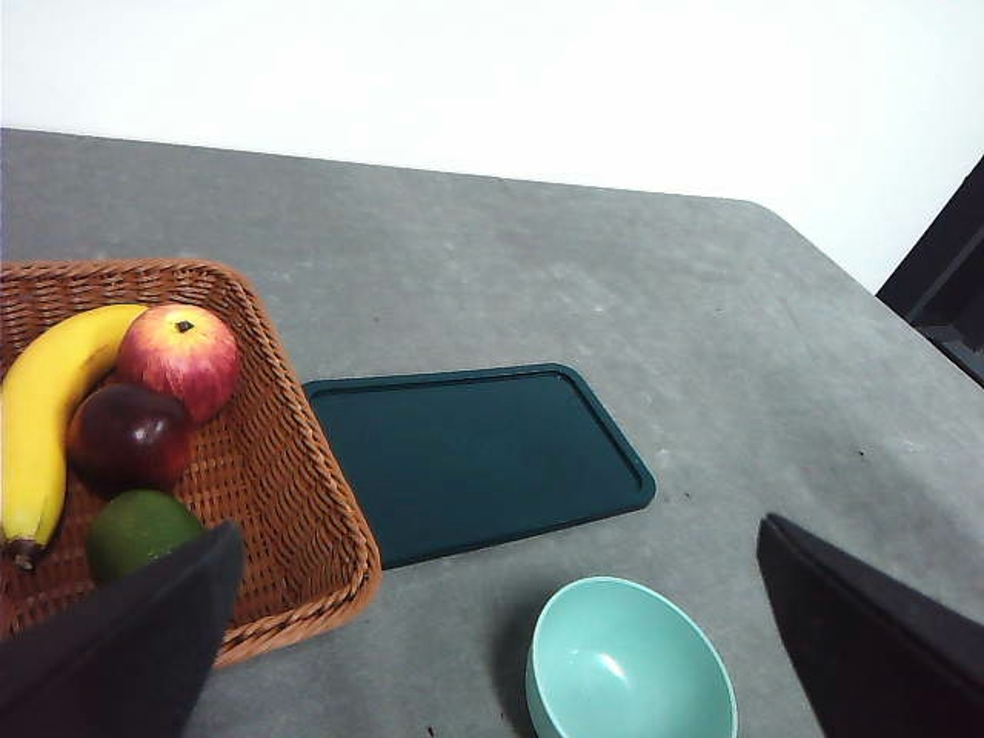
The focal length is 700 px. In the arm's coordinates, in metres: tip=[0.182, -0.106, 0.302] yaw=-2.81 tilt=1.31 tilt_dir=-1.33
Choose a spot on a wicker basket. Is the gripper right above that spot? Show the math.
Wicker basket: at (265, 469)
Spot straight below the gripper: below the image
Offset right in the image ~ -0.079 m
Offset up in the image ~ 0.231 m
Image right, in the arm's axes = (cos(yaw), sin(yaw)) = (cos(-2.81), sin(-2.81)) = (-0.946, -0.326)
Image up, in the arm's axes = (-sin(yaw), cos(yaw)) = (0.326, -0.946)
Move = offset right * image right + offset up * image up = -0.079 * (-0.946, -0.326) + 0.231 * (0.326, -0.946) = (0.150, -0.193) m
Goal = tip + move = (0.182, -0.106) + (0.150, -0.193) = (0.332, -0.299) m
Length of the move = sqrt(0.150**2 + (-0.193)**2) = 0.244 m
Lined up (within 0.02 m)? 0.244 >= 0.02, so no
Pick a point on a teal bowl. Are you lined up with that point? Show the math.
Teal bowl: at (620, 664)
Spot straight below the gripper: below the image
Offset right in the image ~ 0.157 m
Offset up in the image ~ 0.158 m
Image right, in the arm's axes = (cos(yaw), sin(yaw)) = (cos(-2.81), sin(-2.81)) = (-0.946, -0.326)
Image up, in the arm's axes = (-sin(yaw), cos(yaw)) = (0.326, -0.946)
Move = offset right * image right + offset up * image up = 0.157 * (-0.946, -0.326) + 0.158 * (0.326, -0.946) = (-0.097, -0.201) m
Goal = tip + move = (0.182, -0.106) + (-0.097, -0.201) = (0.085, -0.307) m
Length of the move = sqrt((-0.097)**2 + (-0.201)**2) = 0.223 m
Lined up (within 0.02 m)? 0.223 >= 0.02, so no
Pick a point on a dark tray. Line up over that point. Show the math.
Dark tray: at (458, 460)
Spot straight below the gripper: below the image
Offset right in the image ~ 0.047 m
Offset up in the image ~ 0.303 m
Image right, in the arm's axes = (cos(yaw), sin(yaw)) = (cos(-2.81), sin(-2.81)) = (-0.946, -0.326)
Image up, in the arm's axes = (-sin(yaw), cos(yaw)) = (0.326, -0.946)
Move = offset right * image right + offset up * image up = 0.047 * (-0.946, -0.326) + 0.303 * (0.326, -0.946) = (0.054, -0.302) m
Goal = tip + move = (0.182, -0.106) + (0.054, -0.302) = (0.236, -0.408) m
Length of the move = sqrt(0.054**2 + (-0.302)**2) = 0.307 m
Already lined up (within 0.02 m)? 0.307 >= 0.02, so no
